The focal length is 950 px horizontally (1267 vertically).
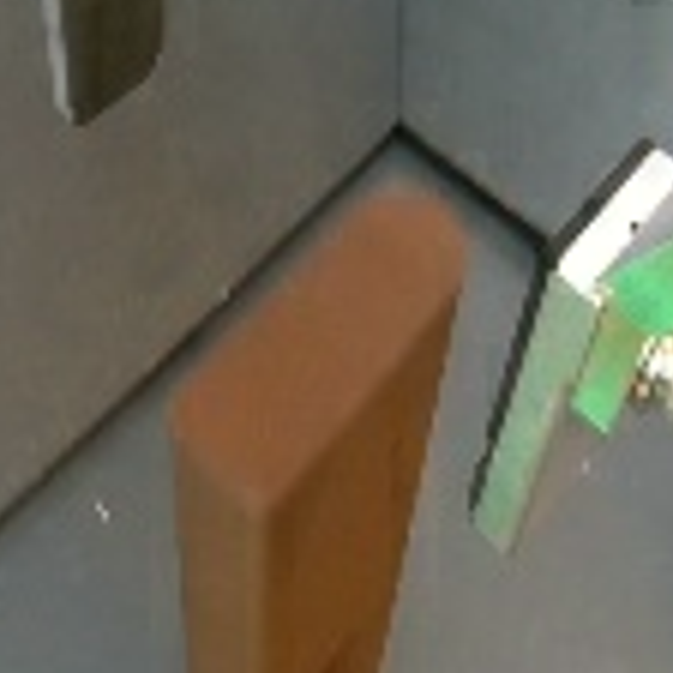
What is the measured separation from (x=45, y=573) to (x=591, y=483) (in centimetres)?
19.1

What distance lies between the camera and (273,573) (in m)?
0.161

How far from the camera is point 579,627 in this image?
312mm

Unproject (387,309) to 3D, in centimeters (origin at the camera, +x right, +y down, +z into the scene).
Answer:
(0.9, -0.3, 17.0)

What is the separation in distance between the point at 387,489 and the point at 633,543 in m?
0.167

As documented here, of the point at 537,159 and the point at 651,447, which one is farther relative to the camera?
the point at 537,159

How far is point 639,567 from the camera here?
0.326 m

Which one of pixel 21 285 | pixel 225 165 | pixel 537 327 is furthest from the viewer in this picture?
pixel 225 165

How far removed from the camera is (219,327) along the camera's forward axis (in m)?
0.363

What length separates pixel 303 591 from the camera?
0.178 meters

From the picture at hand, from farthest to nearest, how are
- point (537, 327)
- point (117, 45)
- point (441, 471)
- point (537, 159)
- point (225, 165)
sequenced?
point (537, 159) > point (225, 165) > point (441, 471) > point (117, 45) > point (537, 327)

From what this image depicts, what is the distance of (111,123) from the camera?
1.090ft

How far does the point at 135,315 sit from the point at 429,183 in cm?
14.1

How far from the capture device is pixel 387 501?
7.80 inches

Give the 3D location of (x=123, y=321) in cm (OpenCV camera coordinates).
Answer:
(-7.7, -0.4, 33.4)

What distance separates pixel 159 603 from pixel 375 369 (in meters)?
0.165

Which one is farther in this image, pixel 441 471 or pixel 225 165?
pixel 225 165

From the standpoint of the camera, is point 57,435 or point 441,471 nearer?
point 57,435

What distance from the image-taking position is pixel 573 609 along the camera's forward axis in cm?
31.6

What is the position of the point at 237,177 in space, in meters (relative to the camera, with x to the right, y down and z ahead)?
(-0.039, -0.045, 0.364)

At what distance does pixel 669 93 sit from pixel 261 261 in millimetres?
160

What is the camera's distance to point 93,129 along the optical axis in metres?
0.328

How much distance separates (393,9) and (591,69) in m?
0.085
